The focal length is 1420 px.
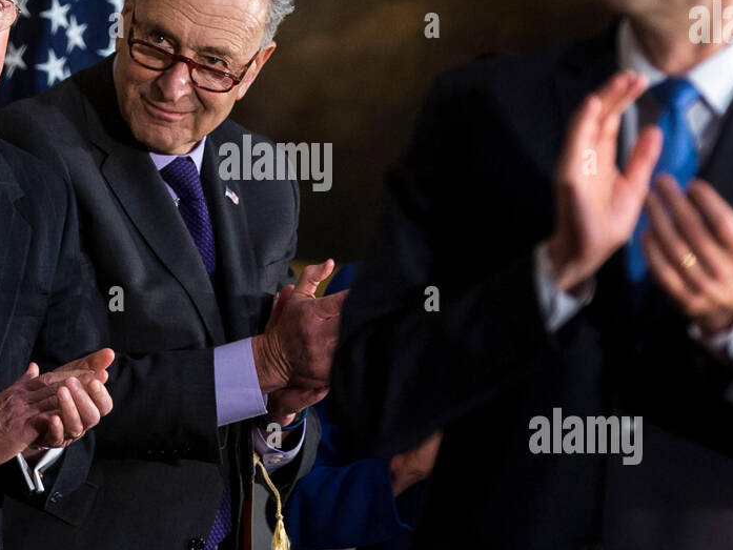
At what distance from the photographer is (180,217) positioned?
8.87 feet

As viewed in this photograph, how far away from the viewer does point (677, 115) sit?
1904 mm

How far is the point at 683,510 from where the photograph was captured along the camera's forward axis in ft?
6.31

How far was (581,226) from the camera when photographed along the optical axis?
1.73 m

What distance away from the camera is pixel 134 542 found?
267 cm

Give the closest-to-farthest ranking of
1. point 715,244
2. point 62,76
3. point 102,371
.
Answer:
point 715,244
point 102,371
point 62,76

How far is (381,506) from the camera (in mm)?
2630

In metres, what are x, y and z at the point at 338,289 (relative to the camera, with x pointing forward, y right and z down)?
(2.78, -0.06, 0.03)

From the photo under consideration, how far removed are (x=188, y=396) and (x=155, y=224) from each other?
1.09 feet

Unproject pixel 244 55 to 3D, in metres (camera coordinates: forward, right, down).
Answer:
(2.67, -0.23, -0.42)

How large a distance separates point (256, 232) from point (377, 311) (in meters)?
0.94

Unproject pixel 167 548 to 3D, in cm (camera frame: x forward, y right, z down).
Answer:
(268, -37, 51)

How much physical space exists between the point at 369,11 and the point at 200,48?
1.68 metres

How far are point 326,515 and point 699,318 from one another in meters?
1.11

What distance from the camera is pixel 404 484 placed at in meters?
2.62

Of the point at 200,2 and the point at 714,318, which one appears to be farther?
the point at 200,2

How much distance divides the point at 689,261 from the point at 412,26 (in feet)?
8.79

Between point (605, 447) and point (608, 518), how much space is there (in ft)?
0.32

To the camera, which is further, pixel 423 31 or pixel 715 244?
pixel 423 31

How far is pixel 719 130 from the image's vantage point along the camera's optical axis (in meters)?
1.90

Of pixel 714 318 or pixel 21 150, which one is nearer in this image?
pixel 714 318

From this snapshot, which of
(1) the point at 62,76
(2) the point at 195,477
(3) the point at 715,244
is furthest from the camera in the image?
(1) the point at 62,76

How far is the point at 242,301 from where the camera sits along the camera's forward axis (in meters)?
2.73
